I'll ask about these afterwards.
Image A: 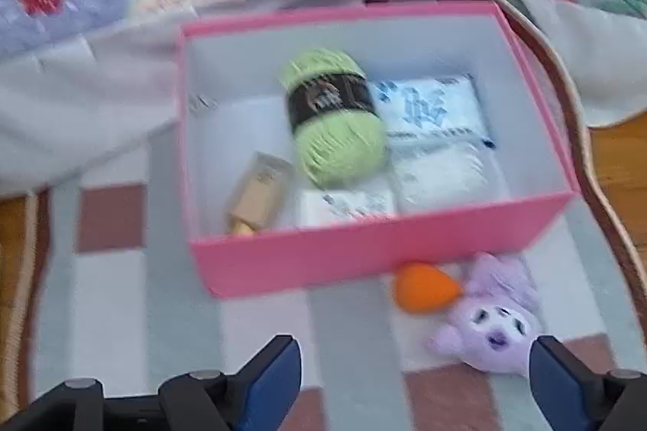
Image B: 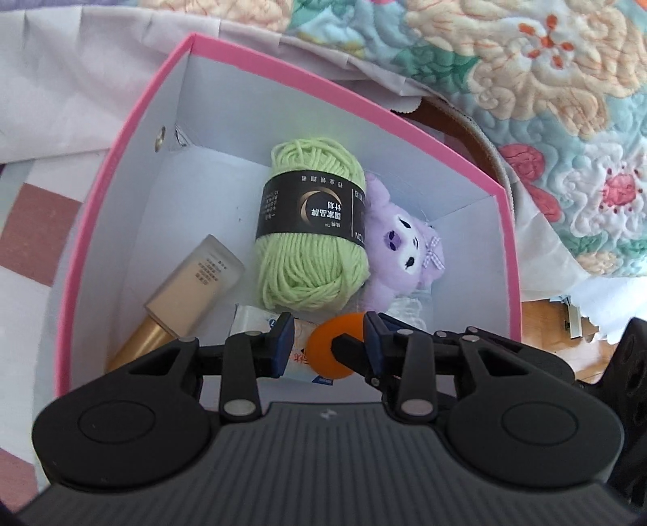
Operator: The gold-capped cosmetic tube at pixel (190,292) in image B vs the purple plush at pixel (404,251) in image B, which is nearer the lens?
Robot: The nearer one is the gold-capped cosmetic tube.
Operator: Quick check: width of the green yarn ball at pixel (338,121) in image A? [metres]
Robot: About 0.074 m across.
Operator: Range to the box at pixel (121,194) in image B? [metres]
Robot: Roughly 0.122 m.
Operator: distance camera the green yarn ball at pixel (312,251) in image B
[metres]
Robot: Somewhere near 0.180 m.
